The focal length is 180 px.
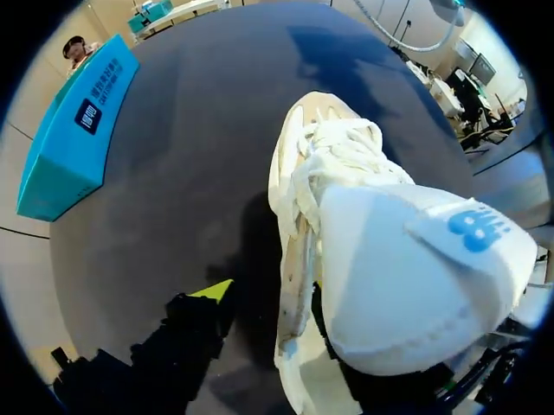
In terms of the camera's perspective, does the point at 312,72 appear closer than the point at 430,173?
No

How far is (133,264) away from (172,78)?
31.6 centimetres

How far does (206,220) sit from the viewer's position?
17.9cm

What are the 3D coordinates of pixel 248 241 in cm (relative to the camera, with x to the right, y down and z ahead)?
(-2.6, 2.9, 17.5)

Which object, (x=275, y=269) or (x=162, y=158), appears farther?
(x=162, y=158)

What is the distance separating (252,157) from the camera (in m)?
0.191

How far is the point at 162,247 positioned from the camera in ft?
0.571

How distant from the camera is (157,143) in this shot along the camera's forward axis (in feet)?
0.654

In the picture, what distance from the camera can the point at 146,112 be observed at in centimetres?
21.3

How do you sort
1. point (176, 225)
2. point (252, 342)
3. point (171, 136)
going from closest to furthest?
1. point (252, 342)
2. point (176, 225)
3. point (171, 136)

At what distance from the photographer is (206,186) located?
186 millimetres

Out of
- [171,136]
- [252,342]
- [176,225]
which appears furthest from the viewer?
[171,136]

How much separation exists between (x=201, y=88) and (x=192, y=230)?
0.213 m

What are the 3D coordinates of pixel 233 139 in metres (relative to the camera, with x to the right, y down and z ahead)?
(-0.048, -0.083, 0.196)

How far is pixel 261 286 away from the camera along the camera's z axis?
166 mm

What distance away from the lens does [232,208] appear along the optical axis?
181 mm

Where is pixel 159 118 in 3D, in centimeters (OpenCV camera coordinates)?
(-17.3, -13.9, 20.8)

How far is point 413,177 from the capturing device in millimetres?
184

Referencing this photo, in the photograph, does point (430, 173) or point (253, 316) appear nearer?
point (253, 316)

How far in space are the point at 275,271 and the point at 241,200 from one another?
79mm

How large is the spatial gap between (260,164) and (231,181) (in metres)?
0.035

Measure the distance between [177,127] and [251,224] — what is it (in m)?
0.168

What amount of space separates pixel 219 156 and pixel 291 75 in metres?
0.166
